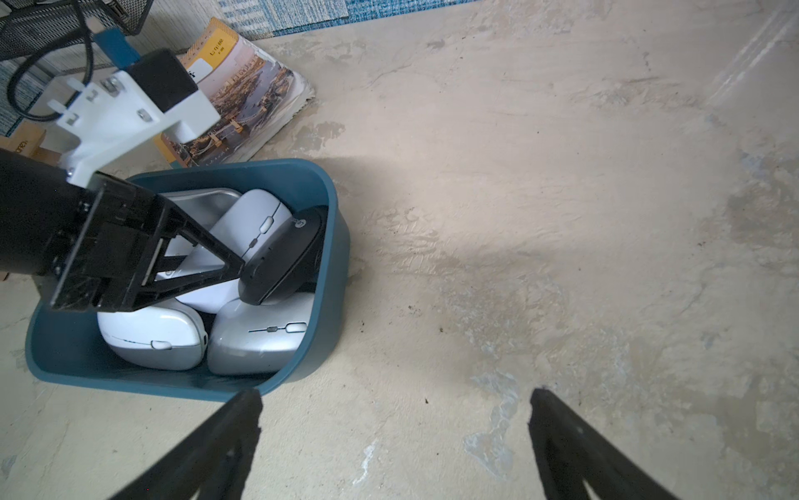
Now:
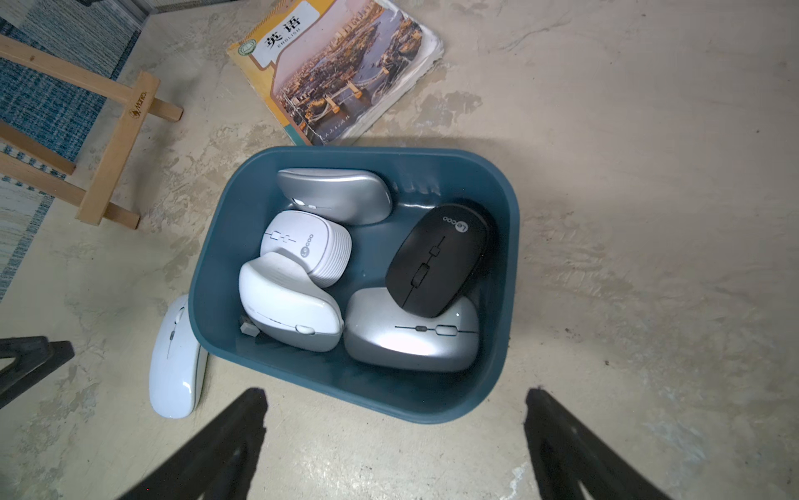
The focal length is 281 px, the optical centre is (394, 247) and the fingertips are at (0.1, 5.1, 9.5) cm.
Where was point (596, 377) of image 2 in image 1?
[433, 344]
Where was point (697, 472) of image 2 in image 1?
[512, 412]
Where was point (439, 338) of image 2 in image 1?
[289, 335]
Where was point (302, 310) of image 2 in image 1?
[159, 325]
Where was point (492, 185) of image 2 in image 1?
[322, 184]
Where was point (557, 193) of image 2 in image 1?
[402, 194]
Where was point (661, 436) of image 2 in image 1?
[484, 385]
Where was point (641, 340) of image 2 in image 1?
[467, 305]
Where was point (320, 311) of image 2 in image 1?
[178, 323]
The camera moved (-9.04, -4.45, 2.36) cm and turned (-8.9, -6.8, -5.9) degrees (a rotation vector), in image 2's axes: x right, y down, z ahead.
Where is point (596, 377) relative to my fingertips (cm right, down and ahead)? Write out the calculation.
Match in image 1: (433, 344)
Lens distortion: small
Corrected for the turn = (433, 344) rotated by (8.9, 6.8, 5.9) degrees = (457, 304)
Disparity in x = 457 - 596 = -139 px
Pixels from centre = 457 - 394 = 63 px
Depth = (focal length * move right - pixels from centre * move ahead) / disparity = (281 * (-9.04) - 63 * 2.36) / (-139) = (-2540.24 - 148.68) / (-139) = -2688.92 / (-139) = 19.3 cm
Right of the camera ≈ 13.9 cm
Down from the camera ≈ 8.4 cm
Offset = (right, down, depth) - fingertips = (13.9, 8.4, 19.3) - (0.1, 5.1, 9.5) = (13.8, 3.3, 9.8) cm
Between the fingers? no
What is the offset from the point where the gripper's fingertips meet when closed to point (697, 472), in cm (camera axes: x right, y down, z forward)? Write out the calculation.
Match in image 1: (512, 412)
Lens distortion: small
Corrected for the turn = (512, 412) rotated by (8.9, 6.8, 5.9) degrees = (527, 377)
Disparity in x = 527 - 697 = -170 px
Pixels from centre = 527 - 394 = 133 px
Depth = (focal length * move right - pixels from centre * move ahead) / disparity = (281 * (-9.04) - 133 * 2.36) / (-170) = (-2540.24 - 313.88) / (-170) = -2854.12 / (-170) = 16.8 cm
Right of the camera ≈ 18.1 cm
Down from the camera ≈ 12.6 cm
Offset = (right, down, depth) - fingertips = (18.1, 12.6, 16.8) - (0.1, 5.1, 9.5) = (18.0, 7.5, 7.3) cm
Between the fingers? no
